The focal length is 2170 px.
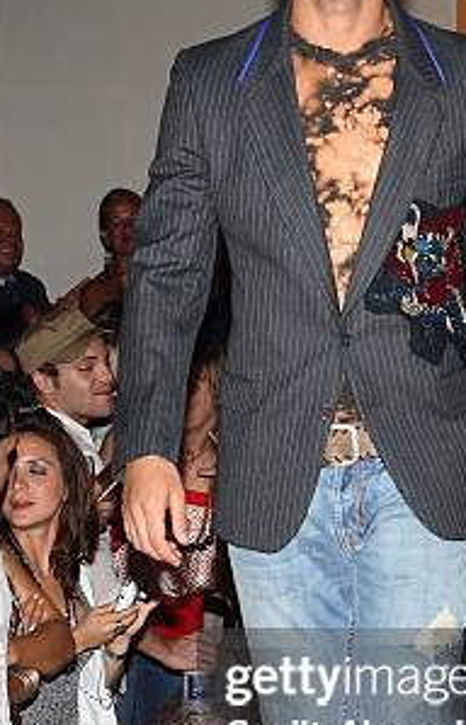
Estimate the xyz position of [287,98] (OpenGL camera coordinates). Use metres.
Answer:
(0.07, 0.35, -2.93)

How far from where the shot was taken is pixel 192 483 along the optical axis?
17.8 ft

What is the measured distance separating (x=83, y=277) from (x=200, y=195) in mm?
7546

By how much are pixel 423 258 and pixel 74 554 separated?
1.88 m

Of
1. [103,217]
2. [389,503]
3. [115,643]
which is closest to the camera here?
[389,503]

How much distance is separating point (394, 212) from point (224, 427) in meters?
0.39

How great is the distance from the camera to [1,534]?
4.55 meters

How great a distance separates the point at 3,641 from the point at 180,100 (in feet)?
2.84

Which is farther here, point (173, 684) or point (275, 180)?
point (173, 684)

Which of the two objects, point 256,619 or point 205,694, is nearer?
point 256,619

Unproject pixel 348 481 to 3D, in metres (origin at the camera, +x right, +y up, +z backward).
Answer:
(0.15, -0.16, -2.90)

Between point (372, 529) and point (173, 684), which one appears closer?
point (372, 529)

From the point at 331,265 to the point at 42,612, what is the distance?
1703 millimetres

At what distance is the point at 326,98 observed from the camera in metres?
2.96

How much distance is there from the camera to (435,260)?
116 inches

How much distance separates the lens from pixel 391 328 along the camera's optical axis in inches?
114

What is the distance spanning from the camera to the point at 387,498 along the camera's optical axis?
9.48 ft

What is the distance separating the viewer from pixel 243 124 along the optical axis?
9.60 feet

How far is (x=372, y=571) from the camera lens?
290cm

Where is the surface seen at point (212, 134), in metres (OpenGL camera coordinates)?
(-0.03, 0.31, -2.95)

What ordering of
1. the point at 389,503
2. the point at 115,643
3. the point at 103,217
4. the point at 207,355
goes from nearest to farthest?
the point at 389,503, the point at 115,643, the point at 207,355, the point at 103,217

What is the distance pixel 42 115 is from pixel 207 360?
16.8ft

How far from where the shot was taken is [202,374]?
558 centimetres
